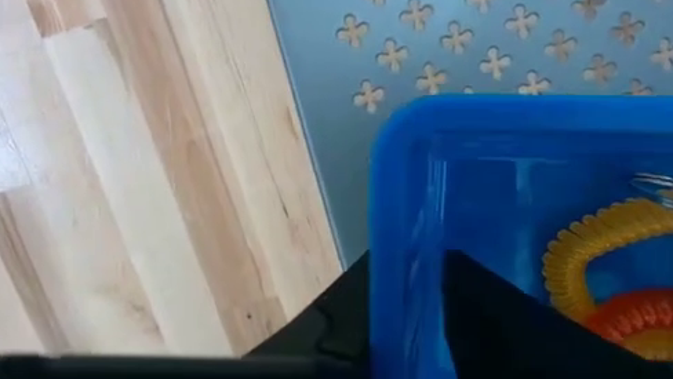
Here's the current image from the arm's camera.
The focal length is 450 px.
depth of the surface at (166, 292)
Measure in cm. Somewhere near 30.5 cm.
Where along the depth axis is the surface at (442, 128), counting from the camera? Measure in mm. Looks like 60 mm.
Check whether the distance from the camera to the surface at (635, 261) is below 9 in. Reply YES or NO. YES
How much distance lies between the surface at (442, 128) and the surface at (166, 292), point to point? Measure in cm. About 28.6 cm, straight-line.
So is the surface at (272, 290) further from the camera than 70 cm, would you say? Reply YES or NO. NO
